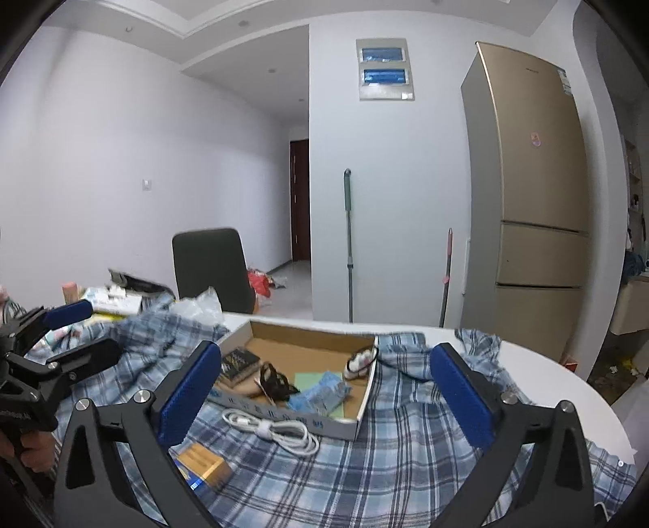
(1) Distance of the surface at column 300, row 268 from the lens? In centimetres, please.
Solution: 401 cm.
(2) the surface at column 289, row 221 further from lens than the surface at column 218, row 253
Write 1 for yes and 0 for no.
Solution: 1
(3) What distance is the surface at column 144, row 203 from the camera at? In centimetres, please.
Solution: 150 cm.
